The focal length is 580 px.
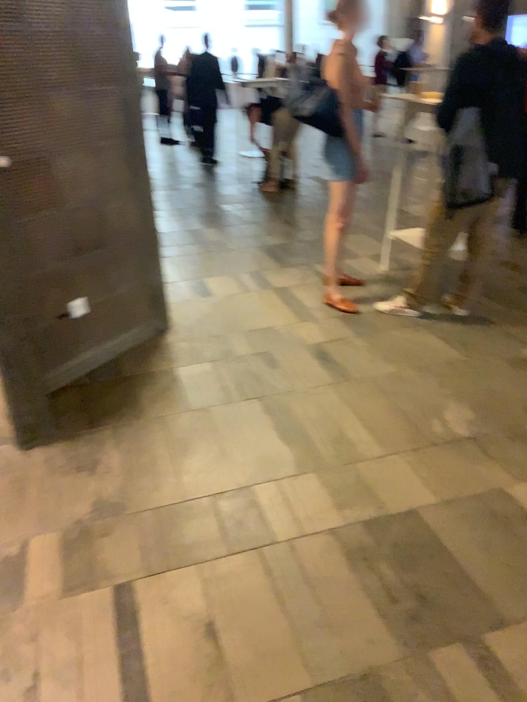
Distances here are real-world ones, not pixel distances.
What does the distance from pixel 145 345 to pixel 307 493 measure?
156 cm

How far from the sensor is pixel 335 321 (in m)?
3.57

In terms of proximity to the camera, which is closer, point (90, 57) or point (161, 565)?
point (161, 565)

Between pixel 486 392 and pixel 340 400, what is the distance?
69 cm

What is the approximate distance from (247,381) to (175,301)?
1.24 m

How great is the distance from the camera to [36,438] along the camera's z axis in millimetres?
2486

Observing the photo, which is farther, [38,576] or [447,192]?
[447,192]

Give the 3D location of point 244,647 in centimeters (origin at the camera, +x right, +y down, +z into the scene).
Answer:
(-5, 82, 159)

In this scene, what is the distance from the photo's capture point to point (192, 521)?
6.70 feet

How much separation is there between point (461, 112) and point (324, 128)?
881 mm

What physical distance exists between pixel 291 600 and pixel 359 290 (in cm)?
254

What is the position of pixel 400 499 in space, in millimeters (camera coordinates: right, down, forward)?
(499, 562, 2109)

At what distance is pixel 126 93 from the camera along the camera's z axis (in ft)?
9.48

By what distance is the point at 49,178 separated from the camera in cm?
261

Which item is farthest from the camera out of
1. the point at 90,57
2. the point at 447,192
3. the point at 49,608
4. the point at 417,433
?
the point at 447,192

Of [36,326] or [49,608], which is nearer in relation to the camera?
[49,608]

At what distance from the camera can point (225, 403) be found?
9.02ft

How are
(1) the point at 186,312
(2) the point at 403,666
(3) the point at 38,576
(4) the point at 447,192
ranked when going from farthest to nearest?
1. (1) the point at 186,312
2. (4) the point at 447,192
3. (3) the point at 38,576
4. (2) the point at 403,666

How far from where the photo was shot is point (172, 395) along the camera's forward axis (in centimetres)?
284

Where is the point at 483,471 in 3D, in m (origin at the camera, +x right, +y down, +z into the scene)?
(0.84, 0.49, 2.22)

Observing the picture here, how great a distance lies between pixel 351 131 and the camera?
346cm

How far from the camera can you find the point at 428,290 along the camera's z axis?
138 inches

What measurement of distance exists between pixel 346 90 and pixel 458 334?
154 cm
